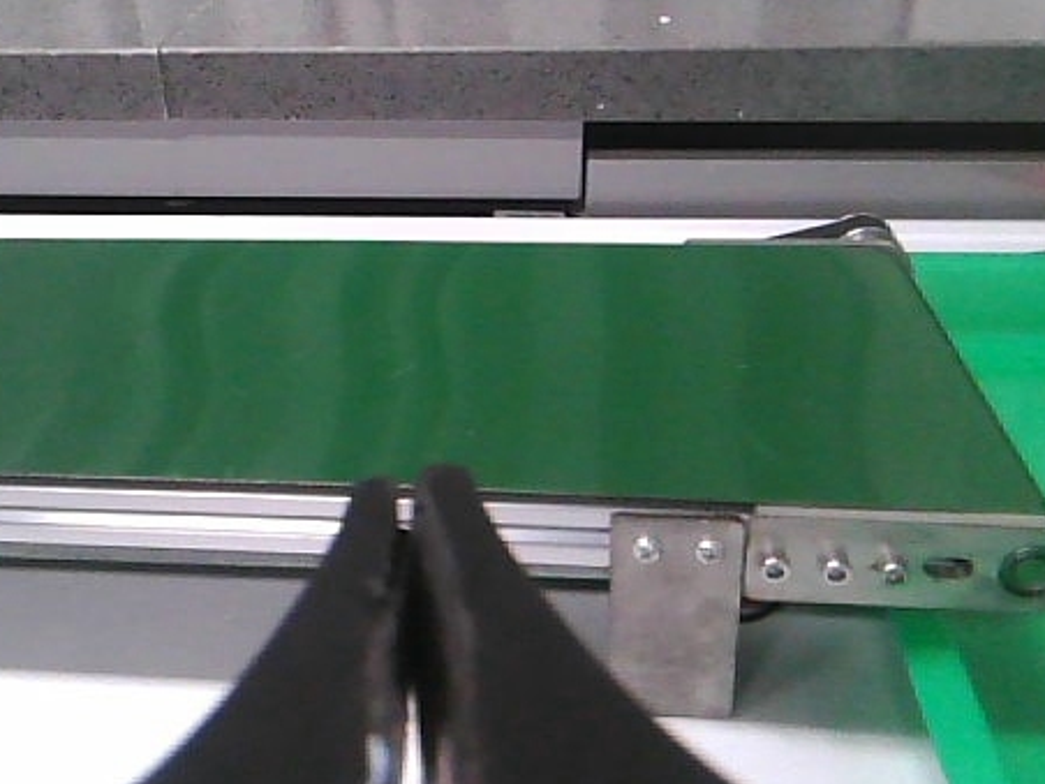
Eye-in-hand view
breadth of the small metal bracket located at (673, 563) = 1.3 inches
